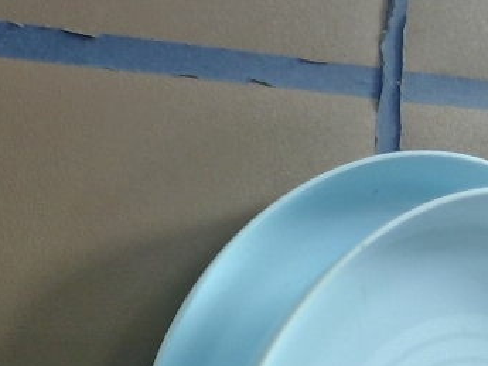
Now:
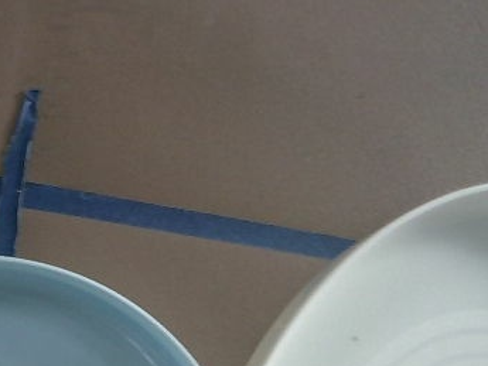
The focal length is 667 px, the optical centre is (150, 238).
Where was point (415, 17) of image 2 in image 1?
out of view
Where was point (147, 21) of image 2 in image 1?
out of view
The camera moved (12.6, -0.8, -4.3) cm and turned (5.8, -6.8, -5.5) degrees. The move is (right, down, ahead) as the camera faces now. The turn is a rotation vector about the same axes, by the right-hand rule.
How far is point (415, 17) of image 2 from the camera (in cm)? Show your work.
Match in image 1: out of view, so can't triangulate
Depth by eye: about 27.9 cm
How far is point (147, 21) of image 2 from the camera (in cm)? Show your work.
Match in image 1: out of view, so can't triangulate
Depth by eye: about 25.6 cm
